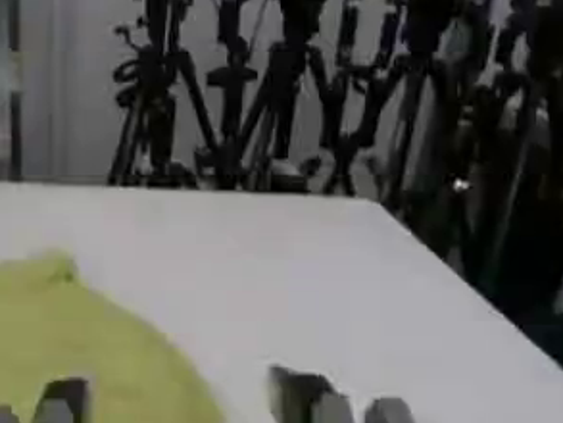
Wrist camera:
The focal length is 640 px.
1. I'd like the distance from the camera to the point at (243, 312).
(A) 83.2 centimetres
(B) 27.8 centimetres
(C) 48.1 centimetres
C
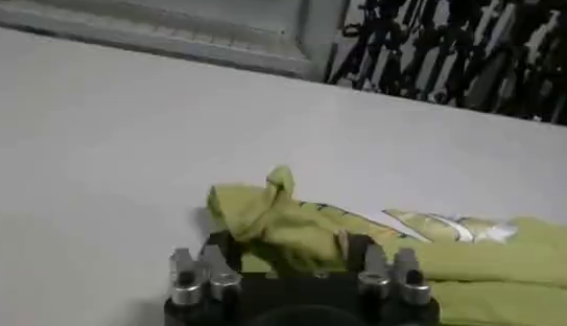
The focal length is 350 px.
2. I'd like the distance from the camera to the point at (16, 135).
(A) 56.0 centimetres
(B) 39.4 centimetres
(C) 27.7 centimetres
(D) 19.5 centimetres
C
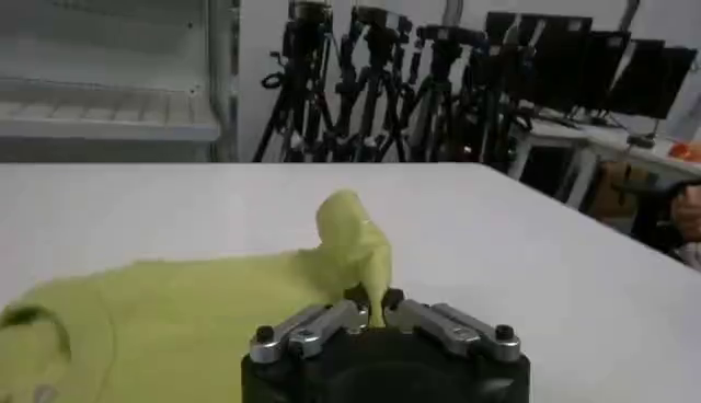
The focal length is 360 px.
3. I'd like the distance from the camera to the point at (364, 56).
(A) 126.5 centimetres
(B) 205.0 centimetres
A
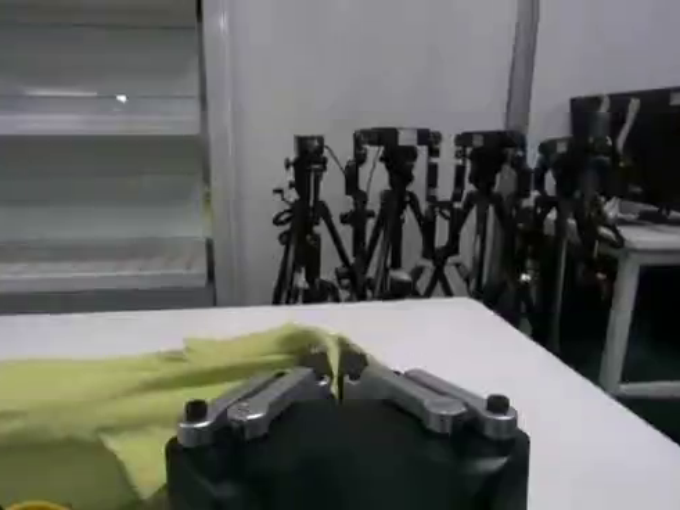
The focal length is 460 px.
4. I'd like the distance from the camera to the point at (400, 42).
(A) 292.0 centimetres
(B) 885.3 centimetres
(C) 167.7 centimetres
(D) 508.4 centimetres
C
